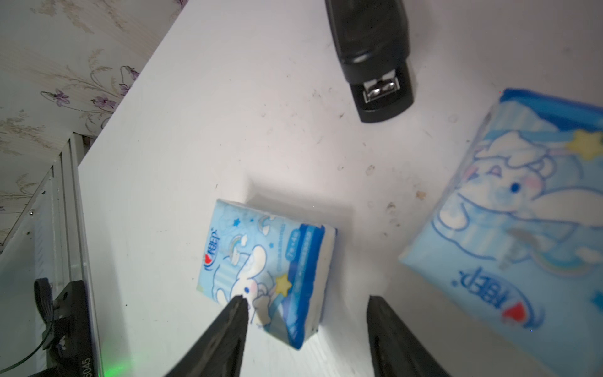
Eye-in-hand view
1. If the black stapler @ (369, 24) shifted slightly left in the frame, would the horizontal distance between the black stapler and the light blue pocket tissue pack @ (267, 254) shrink?
yes
2. Picture this frame reflected across its vertical center line. On which side of the black stapler, right or left, does the light blue pocket tissue pack land?
right
3. After a quarter turn clockwise of the image, which of the black stapler or the light blue pocket tissue pack lies closer to the right edge?
the black stapler
